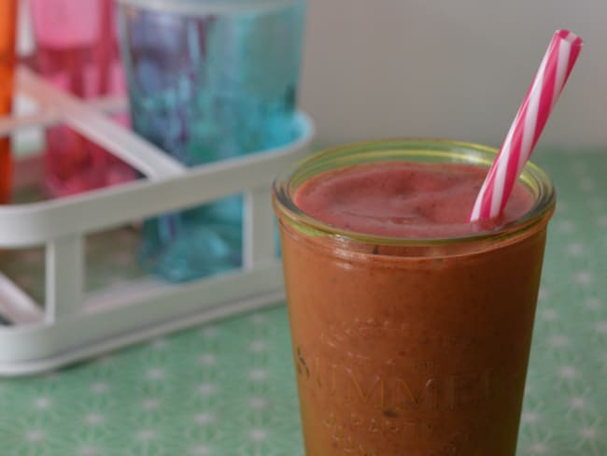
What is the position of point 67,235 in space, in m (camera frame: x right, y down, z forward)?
(-0.16, 0.01, 0.68)

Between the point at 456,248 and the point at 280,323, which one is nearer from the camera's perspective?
the point at 456,248

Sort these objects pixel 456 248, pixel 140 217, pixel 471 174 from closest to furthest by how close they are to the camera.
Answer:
pixel 456 248, pixel 471 174, pixel 140 217

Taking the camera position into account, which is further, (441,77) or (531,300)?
(441,77)

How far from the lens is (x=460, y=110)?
112 centimetres

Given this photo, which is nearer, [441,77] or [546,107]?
[546,107]

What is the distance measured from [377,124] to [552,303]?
41cm

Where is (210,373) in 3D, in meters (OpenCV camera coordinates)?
(-0.06, 0.10, 0.70)

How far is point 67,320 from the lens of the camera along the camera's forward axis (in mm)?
708

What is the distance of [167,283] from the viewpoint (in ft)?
2.63

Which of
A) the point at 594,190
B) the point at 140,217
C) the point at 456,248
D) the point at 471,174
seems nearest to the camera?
the point at 456,248

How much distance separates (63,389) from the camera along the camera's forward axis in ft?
2.25

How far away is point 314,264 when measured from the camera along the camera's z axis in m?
0.48

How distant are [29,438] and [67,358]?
89 millimetres

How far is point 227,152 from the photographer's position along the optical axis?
80 centimetres

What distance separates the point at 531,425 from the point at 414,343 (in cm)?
20

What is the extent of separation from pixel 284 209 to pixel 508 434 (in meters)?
0.16

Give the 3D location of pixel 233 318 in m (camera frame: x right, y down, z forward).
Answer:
(-0.05, 0.07, 0.77)

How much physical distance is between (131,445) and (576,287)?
0.37 meters

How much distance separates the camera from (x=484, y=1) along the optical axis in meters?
1.06

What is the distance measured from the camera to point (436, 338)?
0.47m

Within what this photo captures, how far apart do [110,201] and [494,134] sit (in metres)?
0.54

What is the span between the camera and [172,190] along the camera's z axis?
732 millimetres
